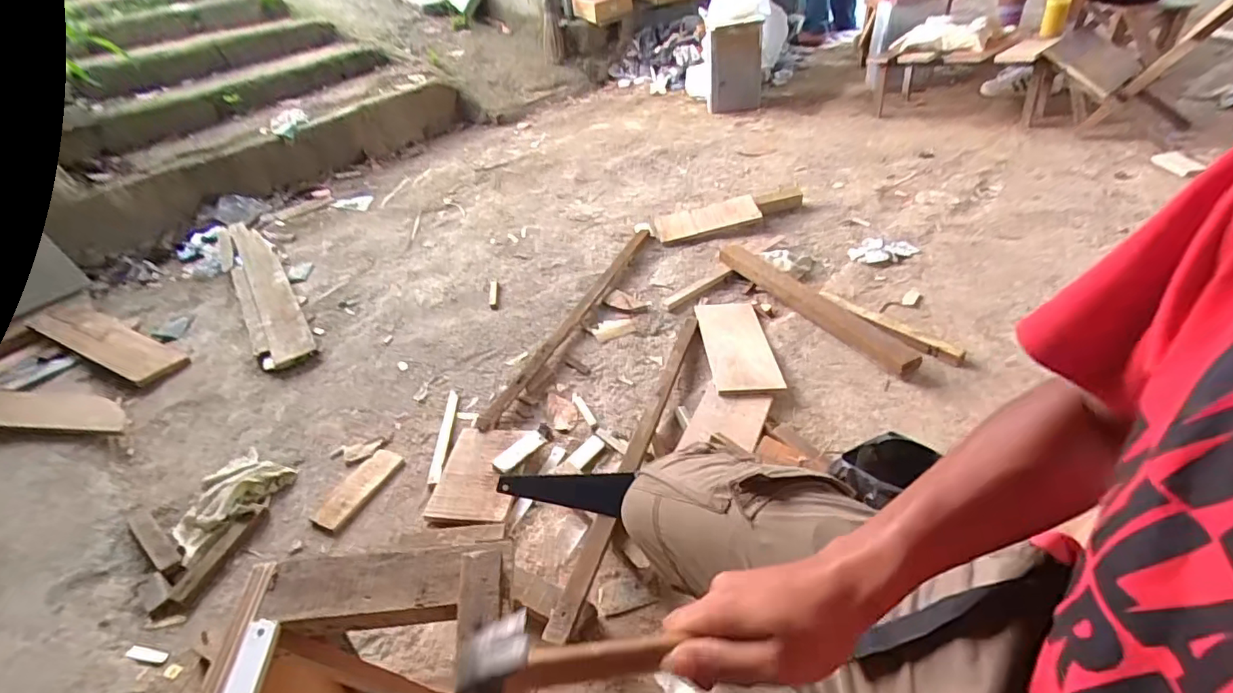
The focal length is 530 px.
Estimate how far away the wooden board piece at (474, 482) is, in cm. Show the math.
Edge pixels: (423, 517), (524, 433)
Real size ~ 23.8 cm
Apparent size = sqrt((524 - 423)**2 + (517 - 433)**2) = 131 px
Depth = focal length * real size / apparent size = 530 * 23.8 / 131 = 96.3 cm
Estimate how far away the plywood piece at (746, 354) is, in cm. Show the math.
Edge pixels: (729, 303), (752, 393)
Real size ~ 20.0 cm
Apparent size = sqrt((752 - 729)**2 + (393 - 303)**2) = 93 px
Depth = focal length * real size / apparent size = 530 * 20.0 / 93 = 114.0 cm
